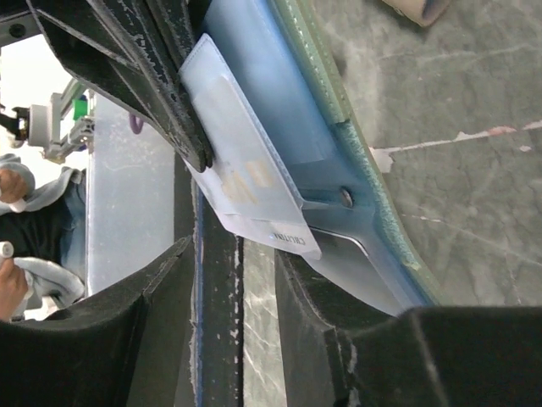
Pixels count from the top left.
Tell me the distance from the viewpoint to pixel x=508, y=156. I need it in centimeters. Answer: 15.6
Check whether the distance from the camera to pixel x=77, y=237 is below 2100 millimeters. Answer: yes
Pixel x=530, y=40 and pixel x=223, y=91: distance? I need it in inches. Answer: 5.2
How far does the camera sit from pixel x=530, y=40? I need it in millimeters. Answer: 151
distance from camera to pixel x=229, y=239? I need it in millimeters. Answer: 315
